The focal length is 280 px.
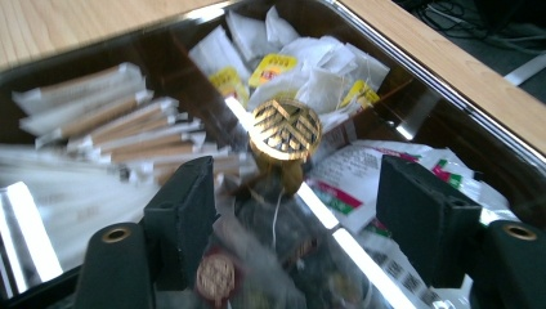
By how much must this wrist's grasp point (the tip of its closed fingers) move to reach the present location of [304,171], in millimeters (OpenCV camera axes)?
(12, 3, 70)

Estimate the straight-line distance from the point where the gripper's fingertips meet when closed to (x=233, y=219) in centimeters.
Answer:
3.8

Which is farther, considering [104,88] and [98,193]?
[104,88]

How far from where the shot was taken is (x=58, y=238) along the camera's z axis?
11.9 centimetres

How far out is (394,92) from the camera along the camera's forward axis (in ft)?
0.61

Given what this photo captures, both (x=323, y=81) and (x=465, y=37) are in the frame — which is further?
(x=465, y=37)

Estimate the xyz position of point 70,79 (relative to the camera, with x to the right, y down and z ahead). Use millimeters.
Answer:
(-122, -46, 168)

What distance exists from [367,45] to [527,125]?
7.22 inches

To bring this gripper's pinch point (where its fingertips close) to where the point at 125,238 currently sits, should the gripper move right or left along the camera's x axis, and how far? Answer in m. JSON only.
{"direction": "left", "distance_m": 0.042}

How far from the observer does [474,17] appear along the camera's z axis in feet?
5.06

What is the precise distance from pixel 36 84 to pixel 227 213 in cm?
13.4

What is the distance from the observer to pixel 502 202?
172mm

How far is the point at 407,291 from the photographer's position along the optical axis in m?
0.14

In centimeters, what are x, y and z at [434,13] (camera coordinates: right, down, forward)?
(90.2, -78.6, 153.5)

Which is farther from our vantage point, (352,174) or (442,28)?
(442,28)

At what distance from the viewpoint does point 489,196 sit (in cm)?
16.7

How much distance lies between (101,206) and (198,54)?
127 millimetres

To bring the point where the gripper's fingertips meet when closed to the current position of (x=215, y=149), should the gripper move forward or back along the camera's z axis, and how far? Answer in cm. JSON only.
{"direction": "forward", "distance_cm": 4.7}

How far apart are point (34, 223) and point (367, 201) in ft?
0.52

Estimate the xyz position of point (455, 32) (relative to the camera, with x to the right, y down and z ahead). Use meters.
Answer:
(0.968, -0.647, 1.463)

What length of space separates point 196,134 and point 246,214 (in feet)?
0.20

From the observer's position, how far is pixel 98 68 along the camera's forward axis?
0.18 metres

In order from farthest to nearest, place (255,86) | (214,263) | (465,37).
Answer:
(465,37), (255,86), (214,263)

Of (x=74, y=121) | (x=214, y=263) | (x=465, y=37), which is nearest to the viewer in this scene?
(x=214, y=263)

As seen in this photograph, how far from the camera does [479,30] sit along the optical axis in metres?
1.48

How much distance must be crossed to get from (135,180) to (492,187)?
21.7 centimetres

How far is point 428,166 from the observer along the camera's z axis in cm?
15.5
